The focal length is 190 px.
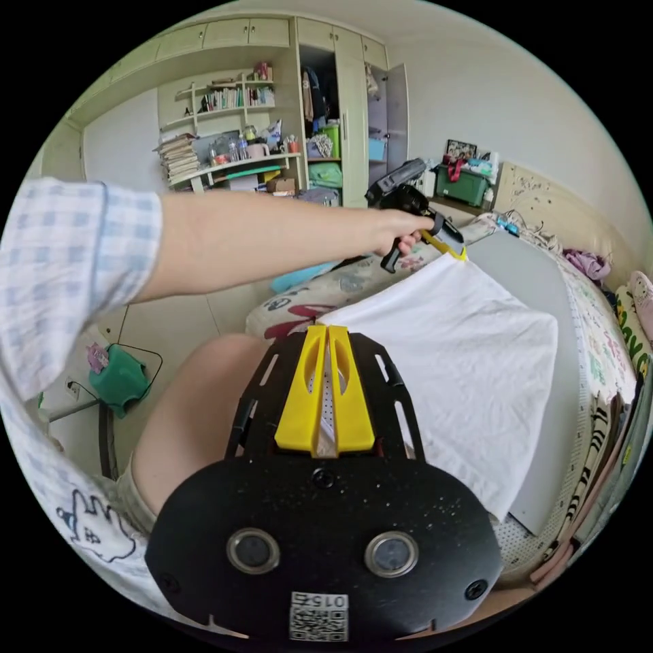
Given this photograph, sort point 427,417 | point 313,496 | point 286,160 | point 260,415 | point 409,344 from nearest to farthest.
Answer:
point 313,496
point 260,415
point 427,417
point 409,344
point 286,160

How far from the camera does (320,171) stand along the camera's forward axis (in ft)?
5.38

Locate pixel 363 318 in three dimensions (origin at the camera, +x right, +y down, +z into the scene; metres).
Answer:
(0.053, -0.016, 0.272)

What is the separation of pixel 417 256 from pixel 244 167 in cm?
183.7

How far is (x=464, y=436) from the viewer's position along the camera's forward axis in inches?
6.22

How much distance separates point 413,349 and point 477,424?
5.07 inches

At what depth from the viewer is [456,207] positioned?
126.1 cm

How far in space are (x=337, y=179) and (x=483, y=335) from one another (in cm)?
228.0

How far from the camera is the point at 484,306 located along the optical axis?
11.48 inches

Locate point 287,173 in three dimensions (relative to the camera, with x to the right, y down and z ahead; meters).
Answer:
(-0.412, -1.639, 1.585)

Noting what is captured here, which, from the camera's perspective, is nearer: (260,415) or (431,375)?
(260,415)

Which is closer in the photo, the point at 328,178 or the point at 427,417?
the point at 427,417

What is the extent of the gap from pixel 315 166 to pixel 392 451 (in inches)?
92.66

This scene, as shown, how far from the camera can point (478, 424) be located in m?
0.16

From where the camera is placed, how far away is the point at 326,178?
1720mm

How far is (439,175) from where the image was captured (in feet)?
4.37

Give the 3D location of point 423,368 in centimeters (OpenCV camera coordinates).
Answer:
(12.4, 4.9, 22.4)

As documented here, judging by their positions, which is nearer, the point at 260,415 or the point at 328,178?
the point at 260,415

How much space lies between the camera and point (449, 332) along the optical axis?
0.856ft

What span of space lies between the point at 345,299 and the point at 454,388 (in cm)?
22.9

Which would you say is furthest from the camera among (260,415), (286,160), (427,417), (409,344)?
(286,160)

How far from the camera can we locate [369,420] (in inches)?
2.52
